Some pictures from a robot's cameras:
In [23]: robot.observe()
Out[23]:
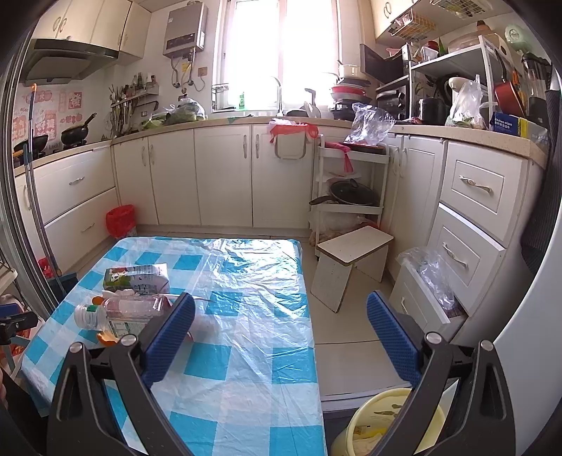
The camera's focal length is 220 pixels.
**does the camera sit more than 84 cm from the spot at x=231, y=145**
Yes.

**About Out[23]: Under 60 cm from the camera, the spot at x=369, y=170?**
No.

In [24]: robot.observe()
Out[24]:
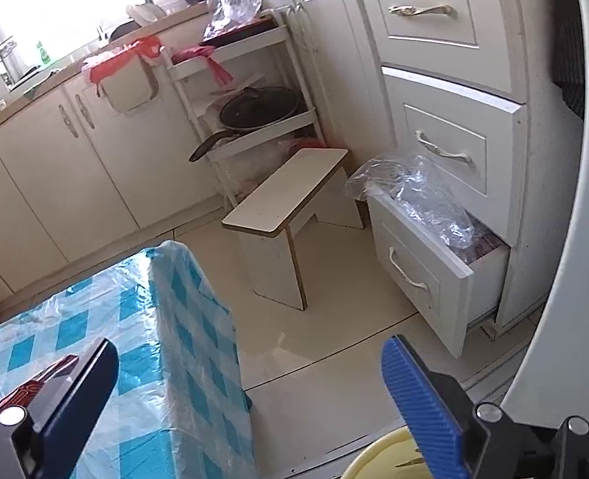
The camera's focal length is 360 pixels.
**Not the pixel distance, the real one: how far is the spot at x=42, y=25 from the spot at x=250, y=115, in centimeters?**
127.7 cm.

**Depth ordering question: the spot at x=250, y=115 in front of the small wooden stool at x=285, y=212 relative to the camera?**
No.

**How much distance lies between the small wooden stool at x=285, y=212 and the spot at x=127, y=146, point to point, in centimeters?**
71.5 cm.

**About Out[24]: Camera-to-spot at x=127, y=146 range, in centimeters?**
112.8 cm.

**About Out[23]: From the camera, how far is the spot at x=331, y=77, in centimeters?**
136.5 cm.

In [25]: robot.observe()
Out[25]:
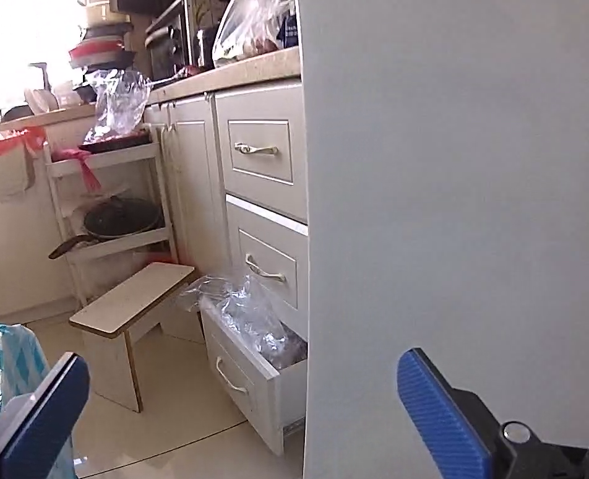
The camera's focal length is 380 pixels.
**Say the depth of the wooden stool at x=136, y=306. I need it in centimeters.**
86.6 cm.

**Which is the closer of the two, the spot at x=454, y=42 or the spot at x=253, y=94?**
The spot at x=454, y=42.

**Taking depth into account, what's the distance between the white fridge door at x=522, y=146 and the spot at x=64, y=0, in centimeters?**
205.4 cm.

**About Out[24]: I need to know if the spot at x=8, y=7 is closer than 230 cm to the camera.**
Yes.

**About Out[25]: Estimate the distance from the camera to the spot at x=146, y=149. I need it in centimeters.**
106.3 cm.

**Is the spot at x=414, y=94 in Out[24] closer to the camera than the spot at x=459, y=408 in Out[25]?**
No.

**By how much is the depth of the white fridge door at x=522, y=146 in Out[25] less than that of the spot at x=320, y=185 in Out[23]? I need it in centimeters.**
91.8 cm.

